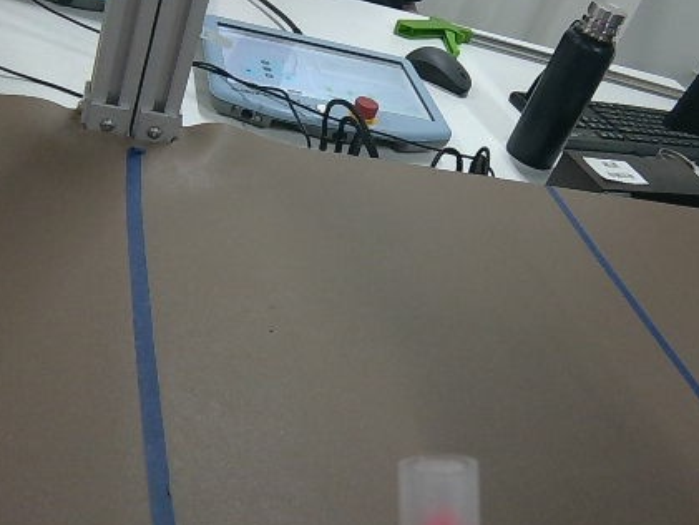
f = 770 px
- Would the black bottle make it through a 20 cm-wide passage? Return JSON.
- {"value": true}
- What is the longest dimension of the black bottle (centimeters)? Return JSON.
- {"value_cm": 22.8}
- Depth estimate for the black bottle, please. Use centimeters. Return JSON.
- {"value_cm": 96.6}
